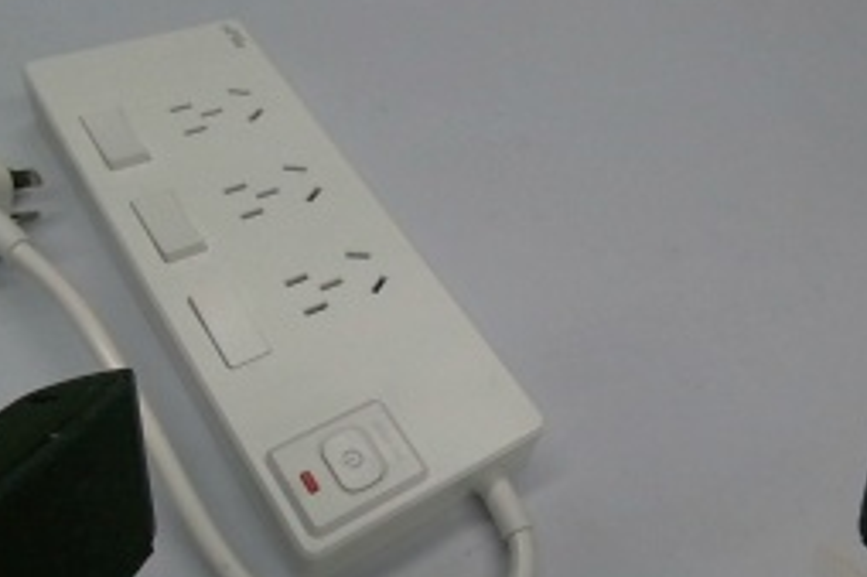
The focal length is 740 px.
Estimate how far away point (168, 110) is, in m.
0.265
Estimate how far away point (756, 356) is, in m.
0.292
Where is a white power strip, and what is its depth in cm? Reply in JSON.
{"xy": [373, 411], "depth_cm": 21.8}
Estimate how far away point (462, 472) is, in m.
0.216
